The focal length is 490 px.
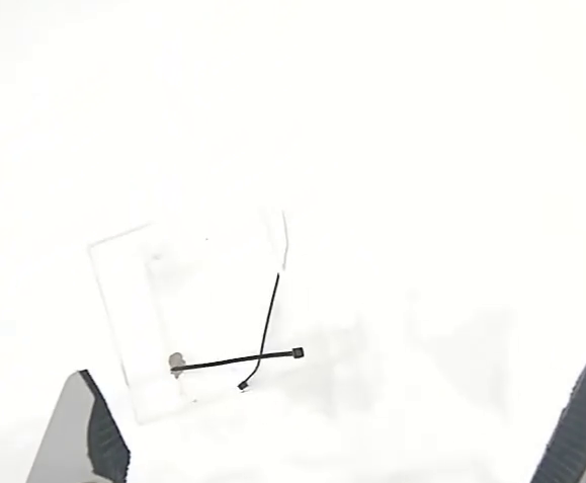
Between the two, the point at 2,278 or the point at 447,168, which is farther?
the point at 2,278

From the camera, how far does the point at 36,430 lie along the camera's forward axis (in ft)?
0.974

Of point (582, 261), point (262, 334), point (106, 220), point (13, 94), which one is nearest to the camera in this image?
point (582, 261)

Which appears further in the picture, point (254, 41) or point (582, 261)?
point (254, 41)

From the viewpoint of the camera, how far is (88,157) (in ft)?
1.027

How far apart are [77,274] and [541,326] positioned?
26.3 centimetres

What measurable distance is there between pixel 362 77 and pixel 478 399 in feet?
0.593

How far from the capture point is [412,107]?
26.3 cm

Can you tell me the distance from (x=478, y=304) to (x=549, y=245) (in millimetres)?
46

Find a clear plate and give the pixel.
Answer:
(129, 279)

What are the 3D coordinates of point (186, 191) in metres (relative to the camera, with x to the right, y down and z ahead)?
(-0.062, -0.024, 0.291)

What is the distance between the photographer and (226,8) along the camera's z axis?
300 millimetres

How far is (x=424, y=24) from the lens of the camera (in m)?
0.267

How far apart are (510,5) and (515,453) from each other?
0.231 m

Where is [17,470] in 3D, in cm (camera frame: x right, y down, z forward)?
(-17.0, 14.1, 29.7)

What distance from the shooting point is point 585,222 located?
230 mm

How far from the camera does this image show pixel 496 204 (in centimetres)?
24.4

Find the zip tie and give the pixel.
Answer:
(237, 360)

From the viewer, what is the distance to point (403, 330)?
0.247 metres
